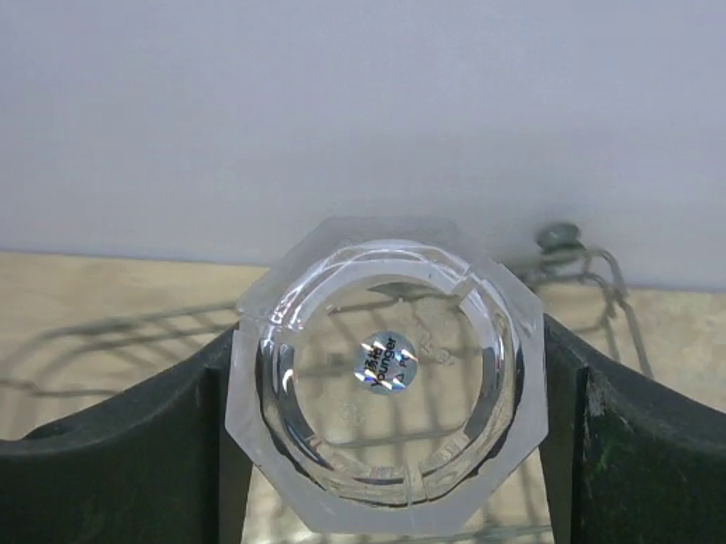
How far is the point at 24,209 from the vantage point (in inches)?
20.03

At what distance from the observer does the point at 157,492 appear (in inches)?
3.00

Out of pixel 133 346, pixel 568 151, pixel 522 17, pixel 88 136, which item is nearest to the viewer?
pixel 522 17

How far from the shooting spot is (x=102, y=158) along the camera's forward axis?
40.8 cm

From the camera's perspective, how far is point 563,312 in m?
0.417

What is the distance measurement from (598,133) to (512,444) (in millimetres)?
232

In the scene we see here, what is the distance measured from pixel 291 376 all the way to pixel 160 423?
34 mm

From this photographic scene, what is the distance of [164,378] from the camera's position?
102 millimetres

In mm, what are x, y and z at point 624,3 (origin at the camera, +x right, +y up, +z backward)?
(108, 111, -218)

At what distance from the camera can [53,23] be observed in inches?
11.71

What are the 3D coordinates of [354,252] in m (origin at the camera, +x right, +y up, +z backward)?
(-0.002, 0.004, -0.114)

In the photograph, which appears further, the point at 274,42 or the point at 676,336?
the point at 676,336

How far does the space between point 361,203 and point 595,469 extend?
0.321m

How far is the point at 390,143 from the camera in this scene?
32.8cm

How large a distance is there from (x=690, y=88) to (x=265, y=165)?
10.08 inches

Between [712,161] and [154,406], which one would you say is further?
[712,161]

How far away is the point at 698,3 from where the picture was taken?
0.688 ft
